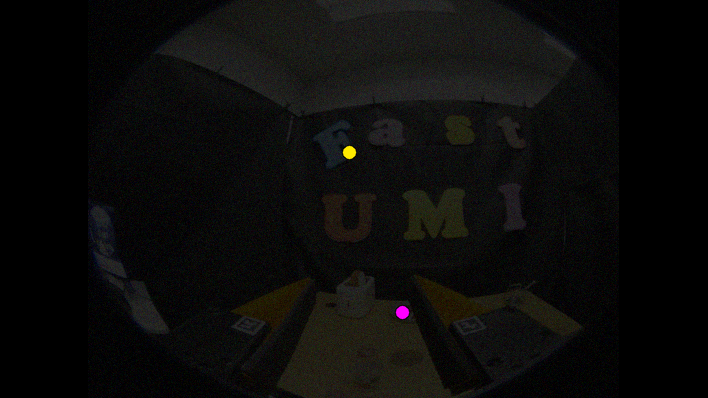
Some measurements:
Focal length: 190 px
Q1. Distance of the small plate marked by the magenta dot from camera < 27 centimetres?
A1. nope

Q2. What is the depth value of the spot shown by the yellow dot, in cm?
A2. 119.2 centimetres

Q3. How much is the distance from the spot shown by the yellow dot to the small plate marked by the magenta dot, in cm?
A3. 106.0 centimetres

